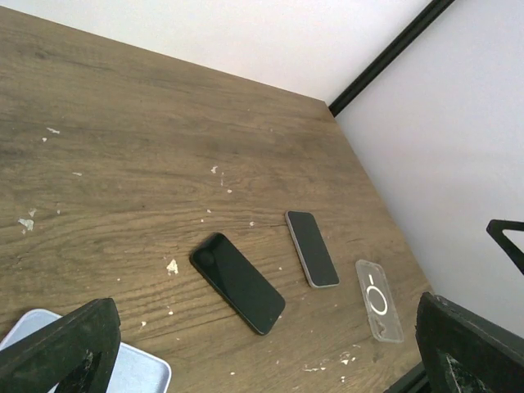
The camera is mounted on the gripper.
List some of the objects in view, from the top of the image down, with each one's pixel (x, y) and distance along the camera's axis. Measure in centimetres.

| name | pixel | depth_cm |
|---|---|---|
| black smartphone | [216, 259] | 44.3 |
| black smartphone | [315, 259] | 55.6 |
| clear phone case | [385, 324] | 58.3 |
| white plastic tray | [135, 371] | 31.9 |

